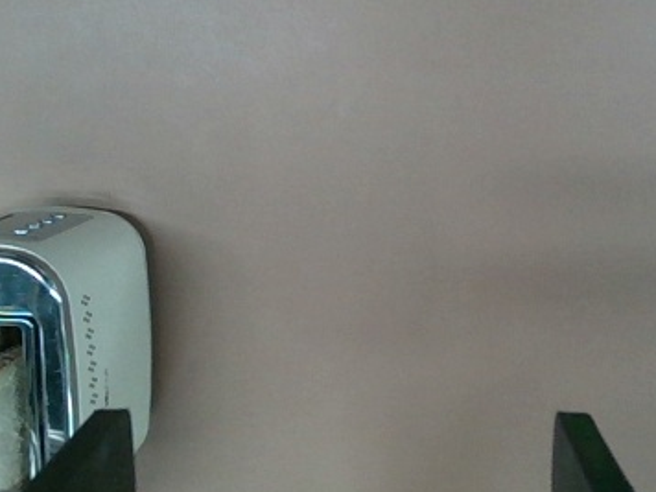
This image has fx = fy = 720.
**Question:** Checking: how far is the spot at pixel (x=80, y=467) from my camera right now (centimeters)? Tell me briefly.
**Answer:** 13.4 cm.

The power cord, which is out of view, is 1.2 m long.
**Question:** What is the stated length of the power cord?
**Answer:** 1.2 m

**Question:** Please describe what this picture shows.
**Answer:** The picture shows a white toaster with a shiny metallic top and what appears to be bread in its slot, partly visible at the left edge of a plain greyish-brown surface, with two dark gripper fingers at the bottom.

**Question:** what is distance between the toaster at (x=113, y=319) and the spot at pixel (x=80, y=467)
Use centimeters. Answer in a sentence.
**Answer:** It's about 49.4 cm.

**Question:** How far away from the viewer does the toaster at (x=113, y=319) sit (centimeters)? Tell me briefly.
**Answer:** Looks like 60.9 cm.

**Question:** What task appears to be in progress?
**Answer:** The gripper may be about to handle the bread in the toaster, although the task is not certain.

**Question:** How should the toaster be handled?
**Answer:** Carefully, as its metal parts may be hot.

